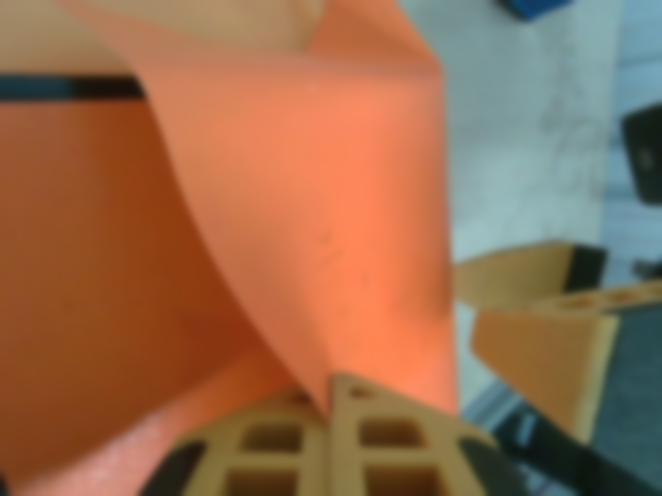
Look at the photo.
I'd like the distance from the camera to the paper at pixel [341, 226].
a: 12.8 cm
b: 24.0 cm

a

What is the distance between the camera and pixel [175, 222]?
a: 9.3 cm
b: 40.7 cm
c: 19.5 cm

a

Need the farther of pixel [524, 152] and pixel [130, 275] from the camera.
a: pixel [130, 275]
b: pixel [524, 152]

b

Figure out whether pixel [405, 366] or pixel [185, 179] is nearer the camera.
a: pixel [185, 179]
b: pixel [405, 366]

a

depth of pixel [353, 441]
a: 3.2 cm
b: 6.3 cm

b

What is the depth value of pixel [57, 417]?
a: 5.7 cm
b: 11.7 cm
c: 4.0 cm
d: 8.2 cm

d

